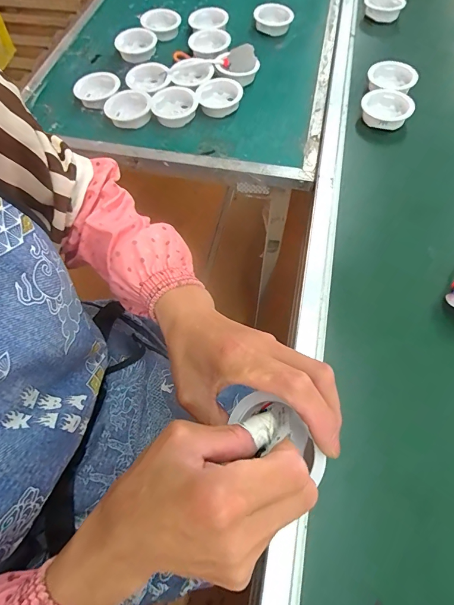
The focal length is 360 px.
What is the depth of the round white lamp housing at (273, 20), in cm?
67.3
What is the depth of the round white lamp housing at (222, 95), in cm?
56.8
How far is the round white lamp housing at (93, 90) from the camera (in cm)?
58.4
